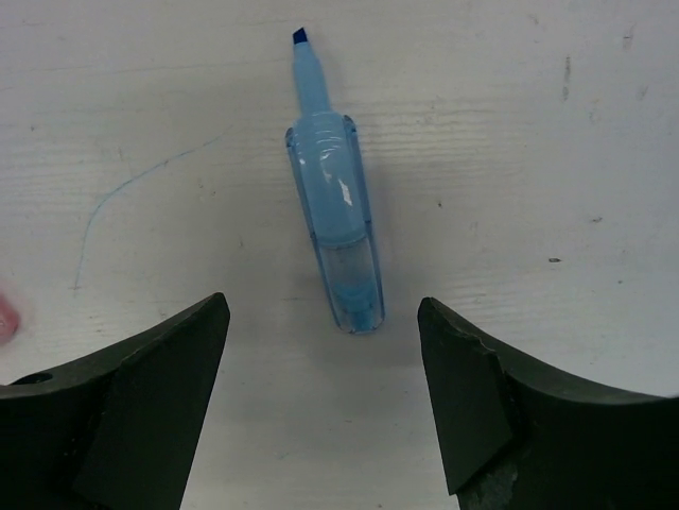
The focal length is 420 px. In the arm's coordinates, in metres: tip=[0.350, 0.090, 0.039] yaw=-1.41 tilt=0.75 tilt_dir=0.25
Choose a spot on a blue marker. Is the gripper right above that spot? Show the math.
Blue marker: at (321, 142)
Spot straight below the gripper: (328, 295)
Error right in the picture ≈ -0.002 m
Error up in the picture ≈ 0.059 m
Picture right, in the arm's axes = (cos(yaw), sin(yaw)) = (cos(-1.41), sin(-1.41)) = (0.160, -0.987)
Picture up, in the arm's axes = (-sin(yaw), cos(yaw)) = (0.987, 0.160)
Move = error right × picture right + error up × picture up = -0.002 × (0.160, -0.987) + 0.059 × (0.987, 0.160) = (0.058, 0.011) m
New position = tip + move = (0.350, 0.090) + (0.058, 0.011) = (0.408, 0.101) m
Distance to move = √(0.058² + 0.011²) = 0.059 m
Lined up (within 0.02 m)? 0.059 ≥ 0.02, so no
